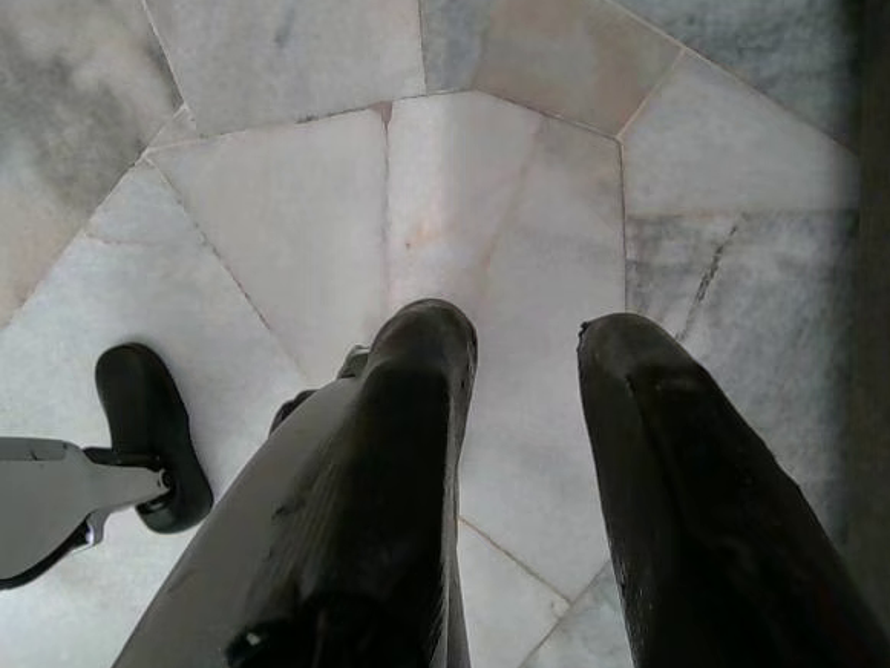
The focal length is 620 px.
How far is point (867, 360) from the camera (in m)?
0.565
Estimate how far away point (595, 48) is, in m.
0.635
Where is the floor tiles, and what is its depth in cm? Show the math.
Position in the image: (276, 213)
Opposite edges: (235, 279), (387, 178)
Size in pixels = sqrt((387 - 235)^2 + (279 - 178)^2) = 182 px
Actual size ≈ 18.6 cm
Distance = focal length * actual size / size in pixels = 620 * 18.6 / 182 = 63.4 cm
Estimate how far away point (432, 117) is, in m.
0.632
